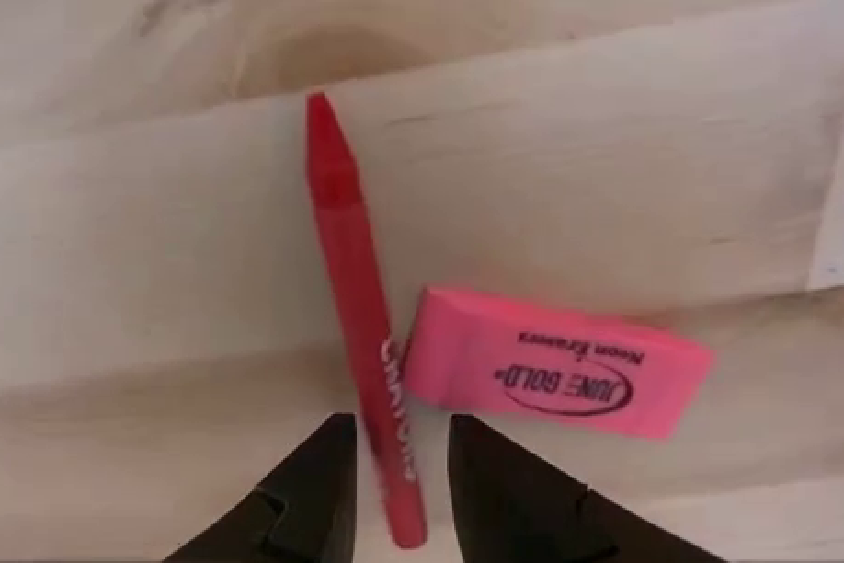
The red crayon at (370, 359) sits 0.8 inches from the gripper's fingertips.
